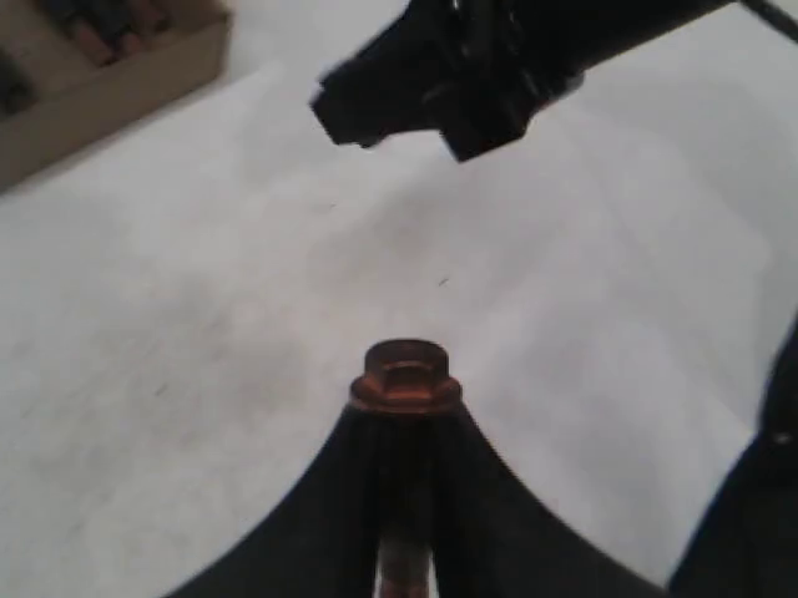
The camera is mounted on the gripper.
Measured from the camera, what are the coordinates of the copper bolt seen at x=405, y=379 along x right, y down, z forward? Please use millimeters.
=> [1, 18, 106]
